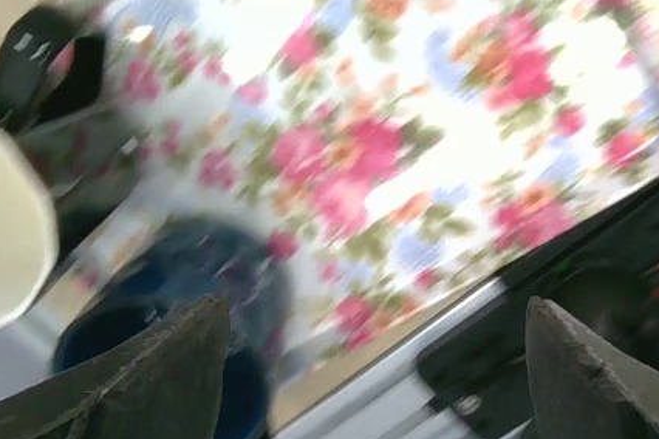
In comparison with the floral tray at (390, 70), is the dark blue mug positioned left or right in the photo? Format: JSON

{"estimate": "left"}

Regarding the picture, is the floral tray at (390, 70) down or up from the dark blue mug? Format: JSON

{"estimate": "up"}

